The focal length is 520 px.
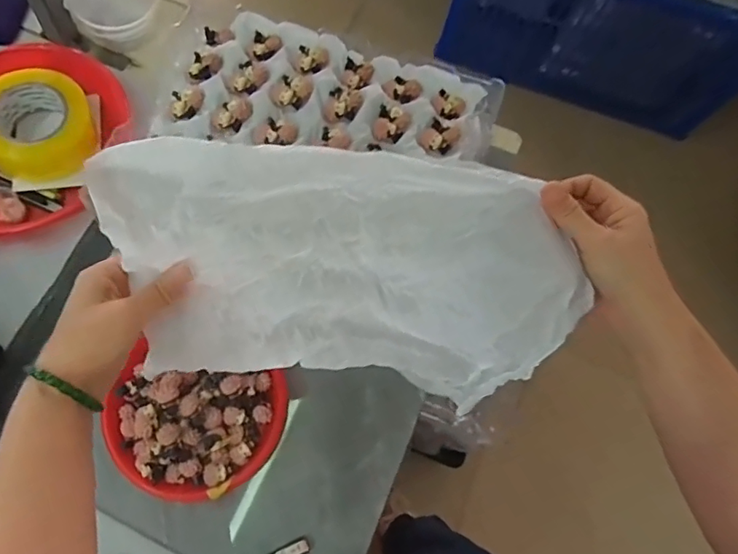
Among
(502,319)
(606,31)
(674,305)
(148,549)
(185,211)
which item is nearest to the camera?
(185,211)

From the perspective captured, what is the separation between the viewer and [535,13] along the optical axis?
1.508 meters

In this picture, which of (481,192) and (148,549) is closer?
(481,192)

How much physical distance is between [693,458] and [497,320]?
151 mm

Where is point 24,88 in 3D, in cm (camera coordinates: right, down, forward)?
(-40.5, -22.1, 56.1)

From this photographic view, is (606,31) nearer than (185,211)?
No

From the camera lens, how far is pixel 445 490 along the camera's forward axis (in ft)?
3.850

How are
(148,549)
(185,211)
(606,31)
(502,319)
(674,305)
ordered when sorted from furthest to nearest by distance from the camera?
(606,31), (148,549), (502,319), (674,305), (185,211)

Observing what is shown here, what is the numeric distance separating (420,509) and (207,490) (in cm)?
82.2

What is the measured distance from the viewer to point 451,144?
0.510m

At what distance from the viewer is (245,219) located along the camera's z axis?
33.7 centimetres

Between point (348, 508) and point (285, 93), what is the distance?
417 mm

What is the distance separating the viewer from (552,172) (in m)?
1.960

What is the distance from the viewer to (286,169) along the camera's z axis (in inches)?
13.23

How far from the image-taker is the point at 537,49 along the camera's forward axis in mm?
1602

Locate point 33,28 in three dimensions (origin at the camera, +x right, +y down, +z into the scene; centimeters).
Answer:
(-45.3, -33.4, 64.2)

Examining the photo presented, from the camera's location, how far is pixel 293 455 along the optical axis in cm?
52.0

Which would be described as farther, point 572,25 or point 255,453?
point 572,25

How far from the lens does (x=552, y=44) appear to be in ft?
5.157

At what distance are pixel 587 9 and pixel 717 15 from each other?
29.5cm

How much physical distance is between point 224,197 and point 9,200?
15.41 inches

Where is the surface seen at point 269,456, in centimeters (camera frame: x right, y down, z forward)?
(-10.2, 18.0, 51.4)

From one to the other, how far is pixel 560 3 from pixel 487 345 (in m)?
1.379
